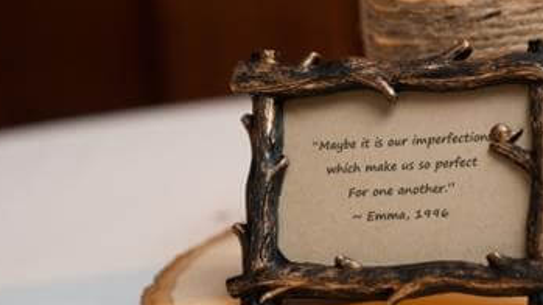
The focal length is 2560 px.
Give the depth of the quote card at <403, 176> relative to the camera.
around 75 cm
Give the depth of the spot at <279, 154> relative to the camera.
around 75 cm
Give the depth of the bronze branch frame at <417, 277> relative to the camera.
around 73 cm
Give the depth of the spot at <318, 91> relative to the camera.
around 75 cm
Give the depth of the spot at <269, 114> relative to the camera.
around 76 cm
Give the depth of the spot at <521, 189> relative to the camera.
around 73 cm
